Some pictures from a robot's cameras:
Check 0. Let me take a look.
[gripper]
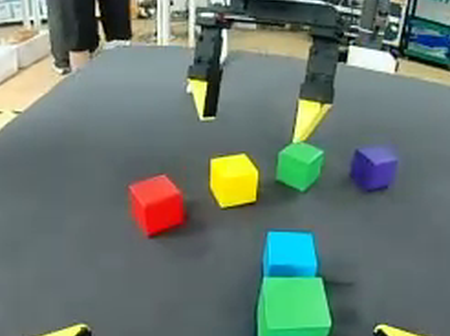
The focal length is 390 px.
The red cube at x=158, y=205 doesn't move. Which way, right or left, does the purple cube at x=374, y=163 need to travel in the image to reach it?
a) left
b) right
a
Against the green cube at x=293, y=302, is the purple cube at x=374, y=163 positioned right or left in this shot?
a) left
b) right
b
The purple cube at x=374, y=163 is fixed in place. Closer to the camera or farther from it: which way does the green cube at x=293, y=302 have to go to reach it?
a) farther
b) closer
a
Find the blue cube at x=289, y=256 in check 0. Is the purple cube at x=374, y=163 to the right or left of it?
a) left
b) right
b
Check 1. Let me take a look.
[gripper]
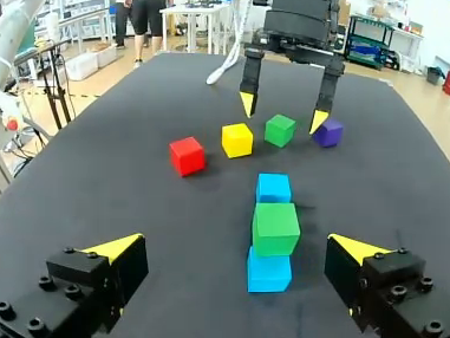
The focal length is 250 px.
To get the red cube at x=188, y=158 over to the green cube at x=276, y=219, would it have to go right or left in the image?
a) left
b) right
b
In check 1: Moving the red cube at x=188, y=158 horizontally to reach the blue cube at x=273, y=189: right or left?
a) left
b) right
b
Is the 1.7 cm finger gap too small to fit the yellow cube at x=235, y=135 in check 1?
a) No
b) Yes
b
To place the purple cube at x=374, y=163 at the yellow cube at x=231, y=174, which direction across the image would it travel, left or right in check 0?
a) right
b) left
b
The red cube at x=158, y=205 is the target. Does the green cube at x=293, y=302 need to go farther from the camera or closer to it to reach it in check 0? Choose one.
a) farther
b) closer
a
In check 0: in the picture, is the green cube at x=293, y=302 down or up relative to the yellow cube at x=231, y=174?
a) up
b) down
b
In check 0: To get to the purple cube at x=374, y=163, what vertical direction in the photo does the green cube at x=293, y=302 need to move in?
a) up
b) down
a
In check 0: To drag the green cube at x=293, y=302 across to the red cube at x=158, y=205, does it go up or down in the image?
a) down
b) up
b
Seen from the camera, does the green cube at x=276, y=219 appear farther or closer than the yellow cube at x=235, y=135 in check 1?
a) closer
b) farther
a
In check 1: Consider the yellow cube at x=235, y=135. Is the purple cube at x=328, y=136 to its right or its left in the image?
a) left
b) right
b
